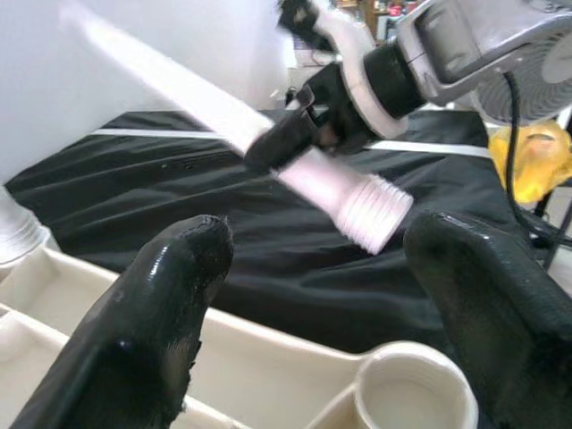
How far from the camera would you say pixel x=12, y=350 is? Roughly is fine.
about 28 centimetres
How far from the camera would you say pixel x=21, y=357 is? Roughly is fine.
about 27 centimetres
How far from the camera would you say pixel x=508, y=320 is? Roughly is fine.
about 6 centimetres
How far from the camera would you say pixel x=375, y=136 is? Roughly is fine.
about 21 centimetres
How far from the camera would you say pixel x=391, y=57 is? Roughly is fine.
about 19 centimetres
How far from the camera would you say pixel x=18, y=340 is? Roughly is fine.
about 28 centimetres
